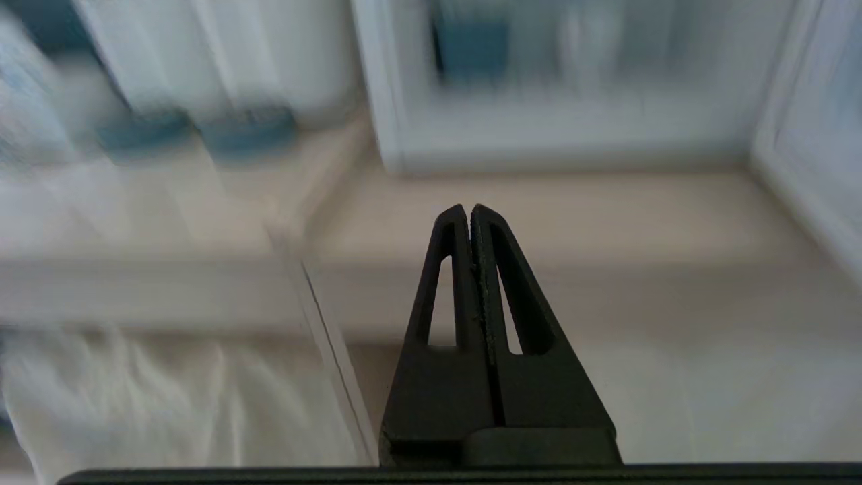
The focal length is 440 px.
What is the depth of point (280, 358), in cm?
66.7
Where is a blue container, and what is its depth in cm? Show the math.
Position in the image: (471, 38)
Opposite edges: (438, 49), (508, 49)
Size in the image = 508 - 438 = 70 px
True size ≈ 8.1 cm
Depth = focal length * true size / size in the image = 440 * 8.1 / 70 = 50.9 cm
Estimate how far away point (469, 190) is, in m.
0.415
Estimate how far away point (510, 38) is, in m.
0.502
